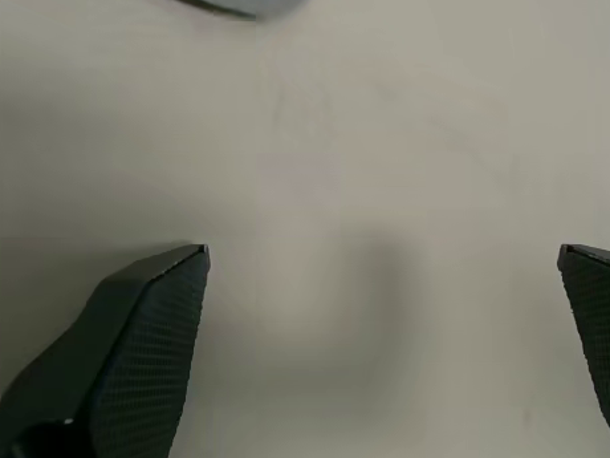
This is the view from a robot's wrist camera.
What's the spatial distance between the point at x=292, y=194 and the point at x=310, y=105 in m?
0.033 meters

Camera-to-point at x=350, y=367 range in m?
0.120 meters

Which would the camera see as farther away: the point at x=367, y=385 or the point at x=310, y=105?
The point at x=310, y=105

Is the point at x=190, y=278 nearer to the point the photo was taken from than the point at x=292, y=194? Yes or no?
Yes

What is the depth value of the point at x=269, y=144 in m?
0.135 meters

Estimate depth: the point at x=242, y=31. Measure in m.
0.145 meters

